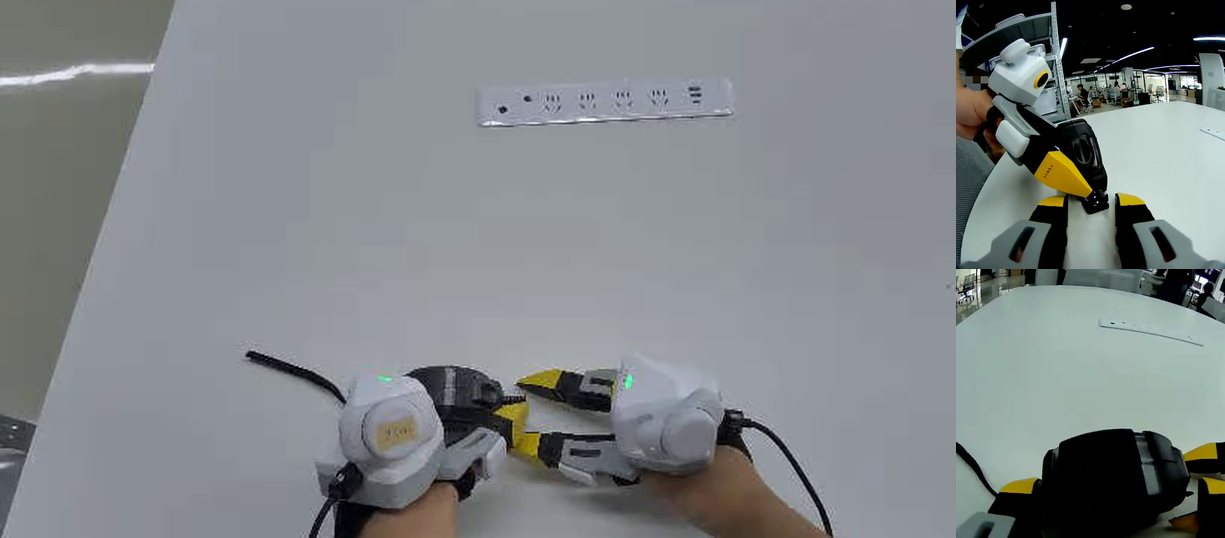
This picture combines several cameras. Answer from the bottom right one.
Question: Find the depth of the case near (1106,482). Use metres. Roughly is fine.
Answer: 0.07 metres

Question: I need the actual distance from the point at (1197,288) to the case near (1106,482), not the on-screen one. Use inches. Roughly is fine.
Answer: 154 inches

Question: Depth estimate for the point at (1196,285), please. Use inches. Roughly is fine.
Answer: 93 inches

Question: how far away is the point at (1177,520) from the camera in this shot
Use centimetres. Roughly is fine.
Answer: 10 centimetres

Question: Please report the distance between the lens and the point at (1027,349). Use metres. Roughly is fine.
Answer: 0.27 metres

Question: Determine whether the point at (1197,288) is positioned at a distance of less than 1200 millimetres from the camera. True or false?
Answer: False

